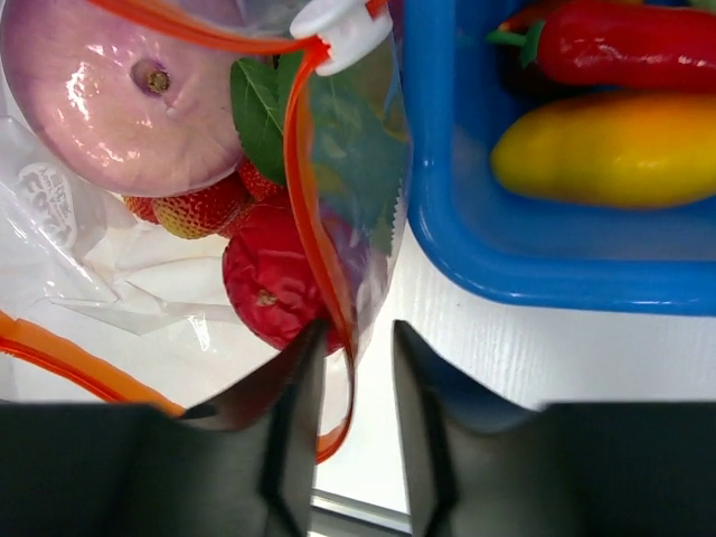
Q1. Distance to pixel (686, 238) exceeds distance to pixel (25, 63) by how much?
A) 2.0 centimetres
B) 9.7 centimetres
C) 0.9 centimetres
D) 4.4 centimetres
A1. D

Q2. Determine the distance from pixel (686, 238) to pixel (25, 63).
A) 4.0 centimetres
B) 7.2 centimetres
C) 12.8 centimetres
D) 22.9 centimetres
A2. D

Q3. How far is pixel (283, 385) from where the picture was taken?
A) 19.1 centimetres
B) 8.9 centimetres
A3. B

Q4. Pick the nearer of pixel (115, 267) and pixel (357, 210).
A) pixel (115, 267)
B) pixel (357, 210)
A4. B

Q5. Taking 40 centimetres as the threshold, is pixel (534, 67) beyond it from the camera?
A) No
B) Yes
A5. A

